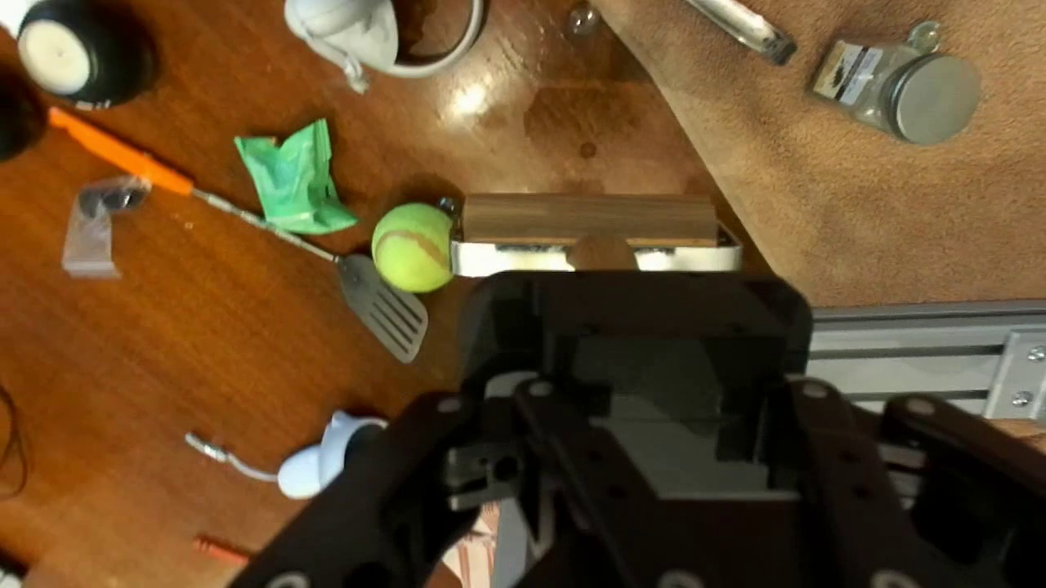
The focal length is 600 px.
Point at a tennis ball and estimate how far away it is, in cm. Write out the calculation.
Position in the image: (412, 231)
Edges: (412, 203), (412, 291)
Apparent size = 291 − 203 = 88 px
Physical size ≈ 6.1 cm
Depth = focal length × physical size / apparent size = 600 × 6.1 / 88 = 41.6 cm
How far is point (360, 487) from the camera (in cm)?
9.4
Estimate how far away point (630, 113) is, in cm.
40.9
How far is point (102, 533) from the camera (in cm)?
63.5
